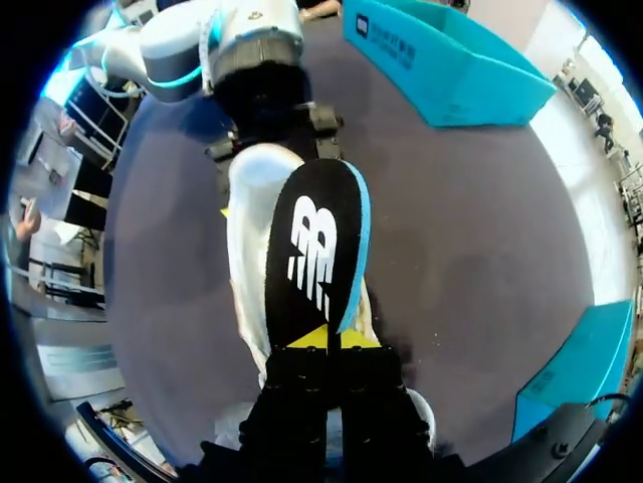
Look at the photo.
Estimate how far the spot at (x=209, y=376) lies from the spot at (x=473, y=153) in the physical scene.
(A) 46.8 centimeters (B) 217.4 centimeters (C) 100.9 centimeters (D) 468.7 centimeters
(A) 46.8 centimeters

What is the distance between the camera and the spot at (x=209, y=376)?
(A) 18.9 centimeters (B) 27.5 centimeters (C) 39.9 centimeters (D) 58.0 centimeters
(A) 18.9 centimeters

What distance separates the spot at (x=408, y=173) from the camera?
(A) 23.5 centimeters (B) 13.8 centimeters
(A) 23.5 centimeters

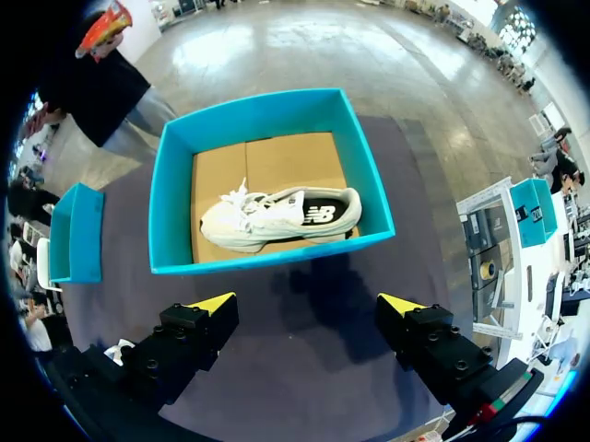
Estimate how far the spot at (x=269, y=235) lies from the spot at (x=422, y=234) in the physical scene.
(A) 34.4 centimeters (B) 52.3 centimeters
(A) 34.4 centimeters

What is the distance between the camera and the spot at (x=147, y=257)?
(A) 35.5 centimeters (B) 59.7 centimeters
(A) 35.5 centimeters

What distance separates the spot at (x=231, y=347) from the camera?
(A) 32.8 centimeters (B) 16.0 centimeters (C) 7.8 centimeters
(A) 32.8 centimeters

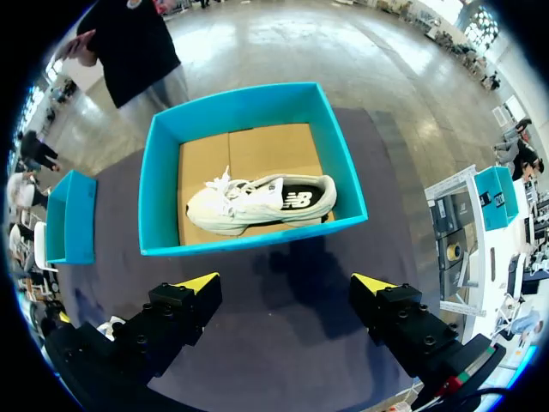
Estimate how far the spot at (x=339, y=342) lies from the spot at (x=182, y=136) in the physical scene.
(A) 63.6 centimeters (B) 99.1 centimeters (C) 154.4 centimeters (D) 240.6 centimeters
(A) 63.6 centimeters

What is the distance between the camera and the spot at (x=244, y=172)?
(A) 93.3 centimeters (B) 40.1 centimeters (C) 61.1 centimeters (D) 26.3 centimeters
(B) 40.1 centimeters

What distance separates the spot at (x=309, y=170) from the camera?
(A) 40.9 centimeters (B) 62.0 centimeters
(A) 40.9 centimeters

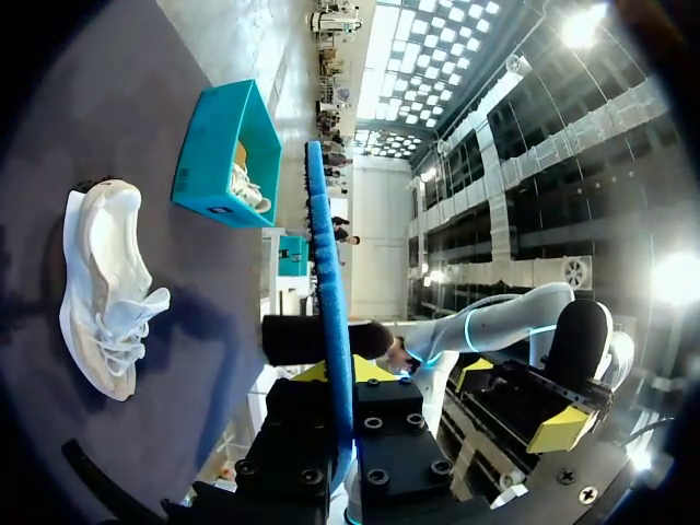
Estimate how far the spot at (x=500, y=136) lies from the spot at (x=351, y=112) in the physical scene.
(A) 1048.8 centimeters (B) 257.8 centimeters (C) 520.0 centimeters
(C) 520.0 centimeters

What is the distance between the camera and the spot at (x=536, y=261)?
(A) 427.4 centimeters (B) 776.3 centimeters
(A) 427.4 centimeters

What distance separates the spot at (x=443, y=101) from the camera?
(A) 440.9 centimeters (B) 651.7 centimeters
(B) 651.7 centimeters

